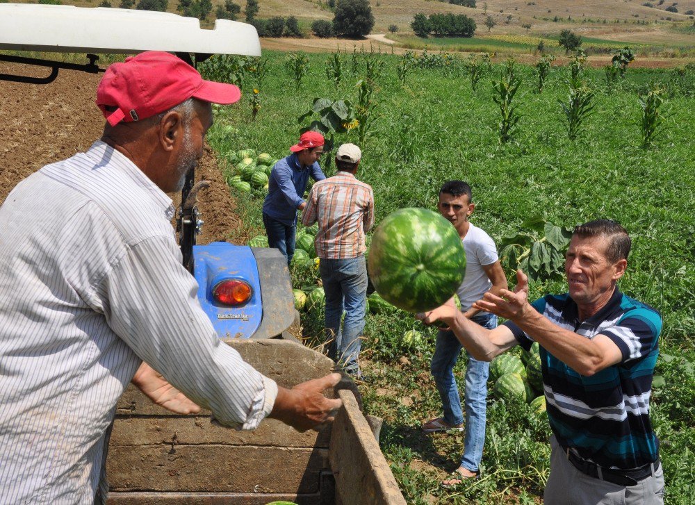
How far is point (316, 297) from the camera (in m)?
6.539
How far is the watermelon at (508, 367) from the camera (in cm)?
528.5
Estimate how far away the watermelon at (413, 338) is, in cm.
579.3
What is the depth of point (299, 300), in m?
6.555
